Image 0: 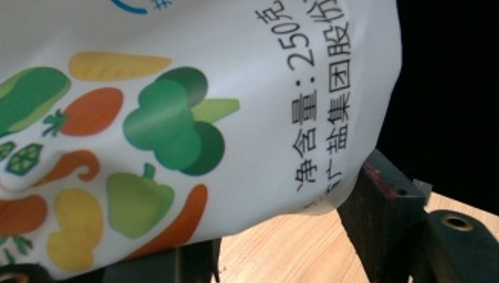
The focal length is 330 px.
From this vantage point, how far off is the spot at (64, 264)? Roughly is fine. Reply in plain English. Depth: 6 centimetres.
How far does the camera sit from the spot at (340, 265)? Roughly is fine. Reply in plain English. Maybe 26 centimetres.
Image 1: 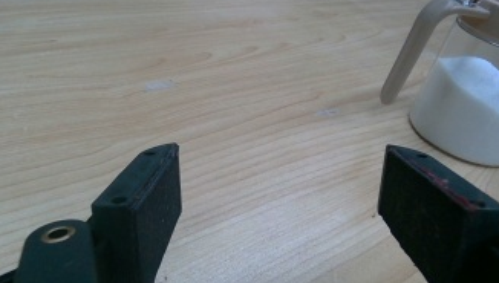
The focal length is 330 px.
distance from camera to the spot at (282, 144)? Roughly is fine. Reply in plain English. Maybe 21 centimetres.
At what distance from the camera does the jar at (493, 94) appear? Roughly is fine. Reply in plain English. Estimated at 19 centimetres.
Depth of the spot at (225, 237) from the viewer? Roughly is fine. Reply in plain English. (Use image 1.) The depth is 15 centimetres.
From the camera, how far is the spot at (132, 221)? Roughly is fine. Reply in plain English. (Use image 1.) The spot at (132, 221) sits about 7 centimetres away.
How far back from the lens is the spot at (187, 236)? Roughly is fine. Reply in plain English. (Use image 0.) The camera is 6 centimetres from the spot at (187, 236).
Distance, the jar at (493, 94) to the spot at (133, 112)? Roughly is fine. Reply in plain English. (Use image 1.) It comes to 22 centimetres.
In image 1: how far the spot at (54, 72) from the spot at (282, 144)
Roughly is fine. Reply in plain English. The distance is about 17 centimetres.
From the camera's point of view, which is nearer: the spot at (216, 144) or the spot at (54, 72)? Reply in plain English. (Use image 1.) The spot at (216, 144), it seems.
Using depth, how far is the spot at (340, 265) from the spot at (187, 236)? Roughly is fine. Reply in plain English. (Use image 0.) About 23 centimetres.
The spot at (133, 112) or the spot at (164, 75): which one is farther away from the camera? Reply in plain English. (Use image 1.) Probably the spot at (164, 75).
